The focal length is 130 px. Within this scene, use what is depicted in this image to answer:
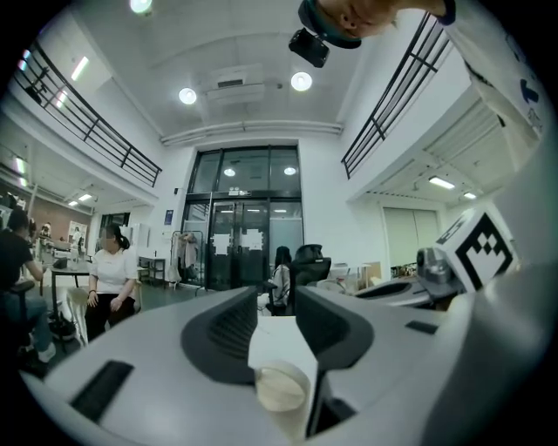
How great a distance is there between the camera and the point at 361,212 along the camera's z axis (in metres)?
3.111

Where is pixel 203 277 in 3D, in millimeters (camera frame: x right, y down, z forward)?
(-1888, 1420, 2982)

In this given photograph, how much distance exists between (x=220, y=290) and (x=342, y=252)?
316.8cm

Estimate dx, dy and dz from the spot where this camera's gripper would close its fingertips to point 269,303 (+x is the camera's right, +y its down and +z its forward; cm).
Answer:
(-8.1, 78.0, 110.9)

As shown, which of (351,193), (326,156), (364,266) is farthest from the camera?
(326,156)

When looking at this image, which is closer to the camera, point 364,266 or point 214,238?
point 364,266

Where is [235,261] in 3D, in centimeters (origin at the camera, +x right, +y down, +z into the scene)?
(-103.0, 98.8, 313.7)

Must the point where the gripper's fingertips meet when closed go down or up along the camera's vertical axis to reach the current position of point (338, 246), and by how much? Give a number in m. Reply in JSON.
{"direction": "down", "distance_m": 0.530}

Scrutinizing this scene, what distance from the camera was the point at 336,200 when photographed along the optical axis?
10.510 ft

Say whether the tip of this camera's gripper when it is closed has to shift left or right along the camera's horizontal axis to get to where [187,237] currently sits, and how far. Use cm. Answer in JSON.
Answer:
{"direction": "left", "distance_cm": 218.5}

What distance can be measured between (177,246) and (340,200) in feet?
14.138

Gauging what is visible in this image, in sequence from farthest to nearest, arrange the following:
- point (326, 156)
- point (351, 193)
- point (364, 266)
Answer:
point (326, 156)
point (351, 193)
point (364, 266)

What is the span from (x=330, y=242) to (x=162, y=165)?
570.4 cm

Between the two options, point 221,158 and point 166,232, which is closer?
point 166,232

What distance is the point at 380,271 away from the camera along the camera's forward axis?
268.6 cm

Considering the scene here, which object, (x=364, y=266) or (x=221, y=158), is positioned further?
(x=221, y=158)

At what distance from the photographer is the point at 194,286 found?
291.2 cm

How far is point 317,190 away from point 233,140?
301.0 centimetres

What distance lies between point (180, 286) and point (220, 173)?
3.470 meters

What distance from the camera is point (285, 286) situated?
1245 millimetres

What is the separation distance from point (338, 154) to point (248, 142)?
9.381ft

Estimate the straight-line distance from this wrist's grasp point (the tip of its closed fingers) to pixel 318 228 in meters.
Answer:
3.114

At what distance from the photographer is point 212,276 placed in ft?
9.996

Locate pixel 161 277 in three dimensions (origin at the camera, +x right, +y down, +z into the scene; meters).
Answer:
(-3.021, 1.447, 2.633)

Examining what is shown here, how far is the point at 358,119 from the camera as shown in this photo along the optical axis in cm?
252.3

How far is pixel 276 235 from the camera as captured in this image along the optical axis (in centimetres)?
330.6

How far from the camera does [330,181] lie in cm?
333.5
